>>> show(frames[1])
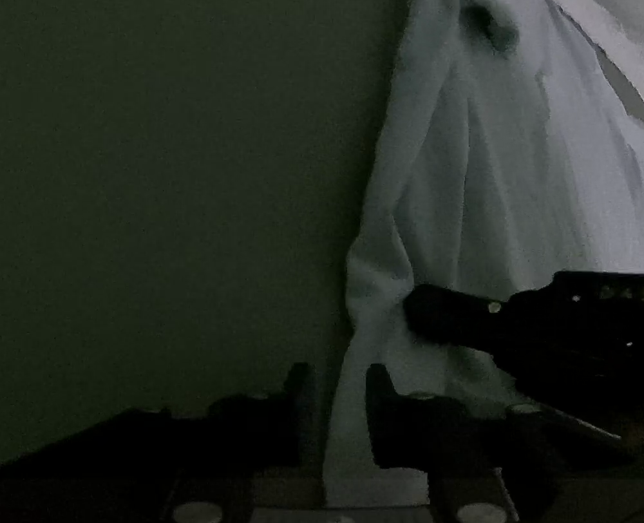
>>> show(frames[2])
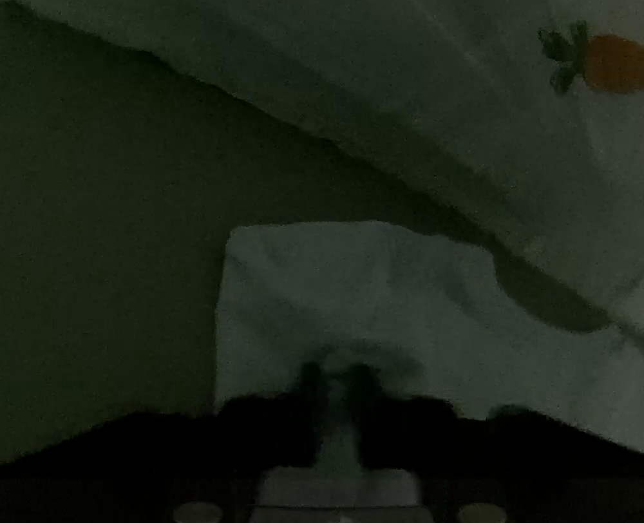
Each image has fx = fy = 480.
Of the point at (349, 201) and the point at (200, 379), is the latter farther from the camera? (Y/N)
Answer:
N.
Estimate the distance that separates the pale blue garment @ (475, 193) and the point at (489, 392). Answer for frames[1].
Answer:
11.1 centimetres.
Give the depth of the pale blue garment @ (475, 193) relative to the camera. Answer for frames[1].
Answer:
25.8 centimetres.
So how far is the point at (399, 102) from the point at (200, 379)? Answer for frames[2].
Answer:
17.4 centimetres.
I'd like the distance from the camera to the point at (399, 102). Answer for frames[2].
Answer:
24.7 centimetres.
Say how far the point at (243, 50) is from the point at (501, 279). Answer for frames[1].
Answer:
17.4 centimetres.
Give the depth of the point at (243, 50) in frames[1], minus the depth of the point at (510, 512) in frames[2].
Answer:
13.9 centimetres.
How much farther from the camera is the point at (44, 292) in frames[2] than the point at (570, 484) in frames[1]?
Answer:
8.9 centimetres.
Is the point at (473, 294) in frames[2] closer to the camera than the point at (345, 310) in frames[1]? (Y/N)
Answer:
N.
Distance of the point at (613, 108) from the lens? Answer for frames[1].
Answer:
51.2 centimetres.
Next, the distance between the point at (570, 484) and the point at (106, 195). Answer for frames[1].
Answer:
14.8 centimetres.
